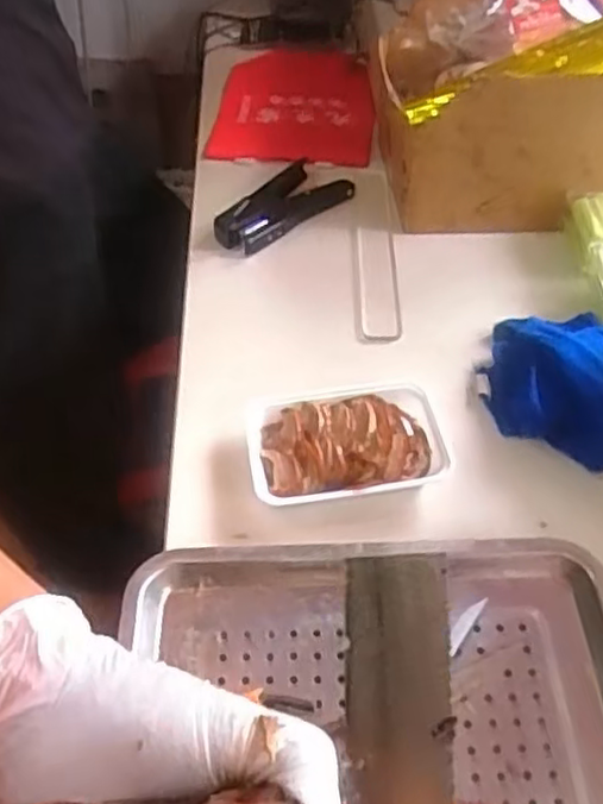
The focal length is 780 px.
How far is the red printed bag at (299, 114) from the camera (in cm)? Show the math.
Endpoints: (217, 109), (374, 109)
Physical span ≈ 21.3 cm
Span in pixels = 374 - 217 = 157 px
Depth = focal length · physical span / span in pixels = 780 · 21.3 / 157 = 105.8 cm
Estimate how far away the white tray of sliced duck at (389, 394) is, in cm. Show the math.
Endpoints: (247, 458), (439, 430)
Physical span ≈ 16.7 cm
Span in pixels = √((439 - 247)² + (458 - 430)²) = 194 px
Depth = focal length · physical span / span in pixels = 780 · 16.7 / 194 = 67.1 cm
